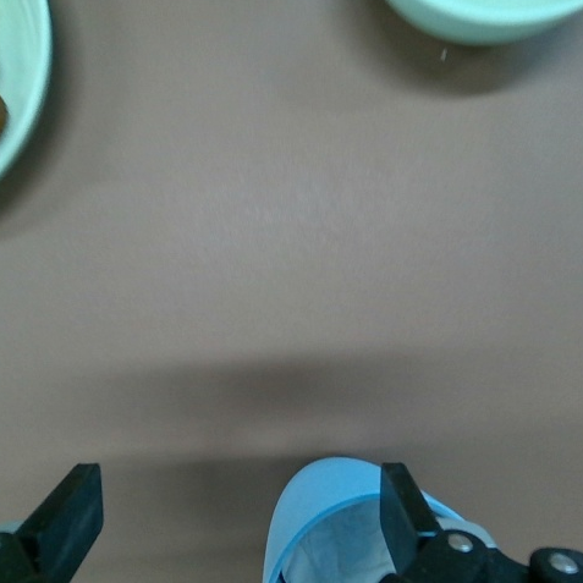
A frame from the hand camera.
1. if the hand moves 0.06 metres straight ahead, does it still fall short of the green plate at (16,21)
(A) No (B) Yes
(B) Yes
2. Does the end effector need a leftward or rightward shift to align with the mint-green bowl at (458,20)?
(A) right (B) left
(A) right
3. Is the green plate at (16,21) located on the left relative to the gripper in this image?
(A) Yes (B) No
(A) Yes
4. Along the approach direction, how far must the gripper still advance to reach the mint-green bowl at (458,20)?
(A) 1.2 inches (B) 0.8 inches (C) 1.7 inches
(C) 1.7 inches
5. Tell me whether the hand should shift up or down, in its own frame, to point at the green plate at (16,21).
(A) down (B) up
(B) up
